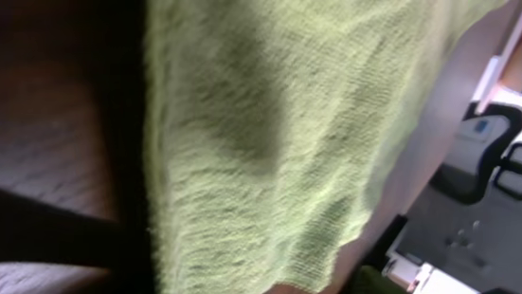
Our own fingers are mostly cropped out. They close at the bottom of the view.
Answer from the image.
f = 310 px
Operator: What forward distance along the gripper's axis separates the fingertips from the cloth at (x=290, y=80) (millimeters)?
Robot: 31 mm
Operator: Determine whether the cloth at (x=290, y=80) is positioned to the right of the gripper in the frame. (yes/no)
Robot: yes
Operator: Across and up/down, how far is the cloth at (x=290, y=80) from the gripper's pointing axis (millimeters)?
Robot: 11 mm to the right, 55 mm up
